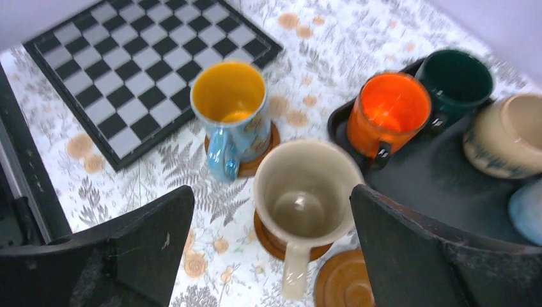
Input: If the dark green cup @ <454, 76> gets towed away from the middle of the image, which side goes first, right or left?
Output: right
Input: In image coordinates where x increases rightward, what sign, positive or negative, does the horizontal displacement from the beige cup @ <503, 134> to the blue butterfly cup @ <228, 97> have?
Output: negative
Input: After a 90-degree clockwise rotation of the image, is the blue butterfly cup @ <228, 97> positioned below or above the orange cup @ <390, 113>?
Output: above
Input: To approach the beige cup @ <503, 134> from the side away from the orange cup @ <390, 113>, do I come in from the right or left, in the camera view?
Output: right
